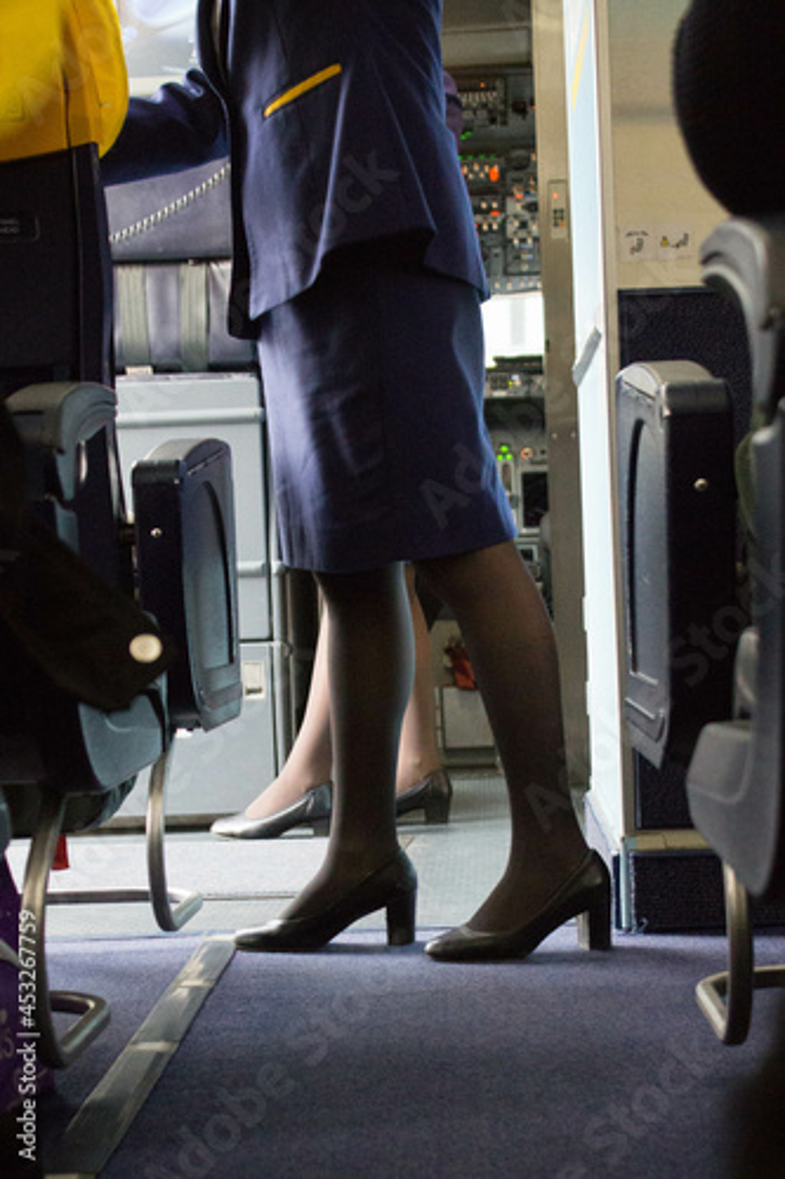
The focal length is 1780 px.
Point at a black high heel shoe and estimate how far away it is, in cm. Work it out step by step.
Position in the image: (555, 913)
Edge pixels: (437, 960), (609, 894)
Apparent span = √((609 - 437)² + (960 - 894)²) = 184 px
Physical span ≈ 22.2 cm
Depth = focal length · physical span / apparent span = 1780 · 22.2 / 184 = 214.8 cm
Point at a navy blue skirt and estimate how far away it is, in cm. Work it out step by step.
Position in the image: (380, 418)
Edge pixels: (364, 248), (390, 562)
Apparent span = √((390 - 364)² + (562 - 248)²) = 315 px
Physical span ≈ 37.7 cm
Depth = focal length · physical span / apparent span = 1780 · 37.7 / 315 = 213.0 cm
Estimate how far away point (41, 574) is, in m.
1.48
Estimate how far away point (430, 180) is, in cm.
213.7
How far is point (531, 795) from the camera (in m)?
2.15
